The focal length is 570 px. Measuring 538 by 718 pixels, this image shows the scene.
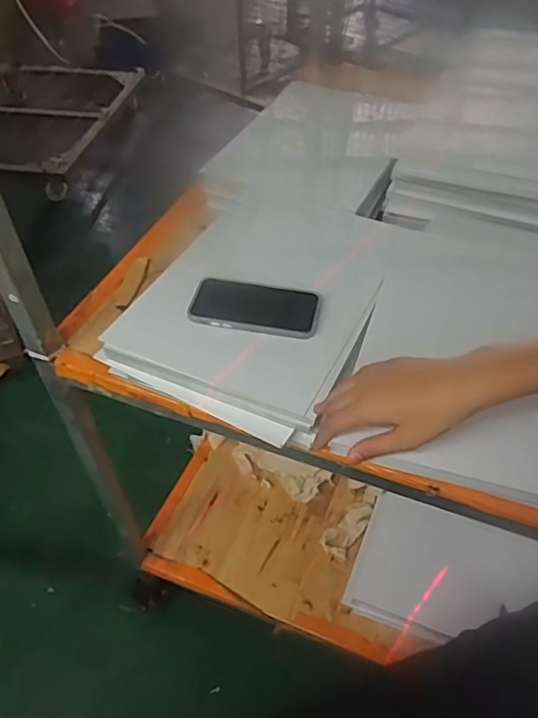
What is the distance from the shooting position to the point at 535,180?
731 millimetres

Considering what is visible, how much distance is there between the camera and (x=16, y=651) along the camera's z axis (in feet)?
3.876

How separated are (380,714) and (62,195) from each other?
213.7 centimetres

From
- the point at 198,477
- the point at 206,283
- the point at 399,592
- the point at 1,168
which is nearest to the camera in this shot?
the point at 206,283

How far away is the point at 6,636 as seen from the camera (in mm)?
1202

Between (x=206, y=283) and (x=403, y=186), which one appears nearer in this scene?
(x=206, y=283)

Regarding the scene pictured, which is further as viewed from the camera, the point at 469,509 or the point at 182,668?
the point at 182,668

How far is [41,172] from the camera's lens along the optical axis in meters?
2.242

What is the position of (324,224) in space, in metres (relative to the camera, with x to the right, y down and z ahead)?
(0.074, -0.179, 0.777)

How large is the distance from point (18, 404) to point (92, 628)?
26.52 inches

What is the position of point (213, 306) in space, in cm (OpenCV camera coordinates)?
(-6.2, -6.0, 66.1)

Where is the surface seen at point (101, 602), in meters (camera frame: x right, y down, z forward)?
(-0.362, 0.527, 1.232)

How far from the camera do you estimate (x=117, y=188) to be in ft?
7.972

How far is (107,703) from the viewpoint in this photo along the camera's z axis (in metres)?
1.110

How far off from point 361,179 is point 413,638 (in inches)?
32.37

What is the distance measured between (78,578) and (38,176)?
1.632 m

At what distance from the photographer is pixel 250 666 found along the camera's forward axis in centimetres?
110.8

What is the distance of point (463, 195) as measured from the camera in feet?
2.625

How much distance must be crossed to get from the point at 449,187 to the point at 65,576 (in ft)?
3.725

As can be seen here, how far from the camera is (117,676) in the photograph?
45.01 inches

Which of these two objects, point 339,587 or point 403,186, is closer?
point 403,186

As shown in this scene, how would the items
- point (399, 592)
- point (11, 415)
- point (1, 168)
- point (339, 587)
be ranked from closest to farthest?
1. point (399, 592)
2. point (339, 587)
3. point (11, 415)
4. point (1, 168)

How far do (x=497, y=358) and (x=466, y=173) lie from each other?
1.302 ft
